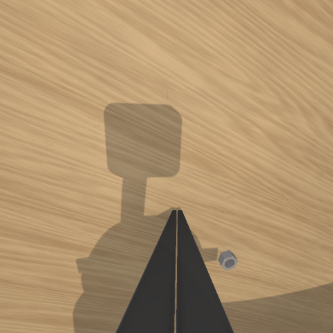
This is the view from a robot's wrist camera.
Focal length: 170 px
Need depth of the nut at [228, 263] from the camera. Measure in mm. 138 millimeters
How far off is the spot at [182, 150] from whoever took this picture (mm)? 110 millimeters
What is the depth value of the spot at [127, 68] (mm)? 95 millimeters
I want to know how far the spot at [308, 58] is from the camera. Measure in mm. 99 millimeters
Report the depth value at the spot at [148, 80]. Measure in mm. 97 millimeters
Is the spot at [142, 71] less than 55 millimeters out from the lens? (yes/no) no
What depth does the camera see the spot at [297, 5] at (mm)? 91 millimeters
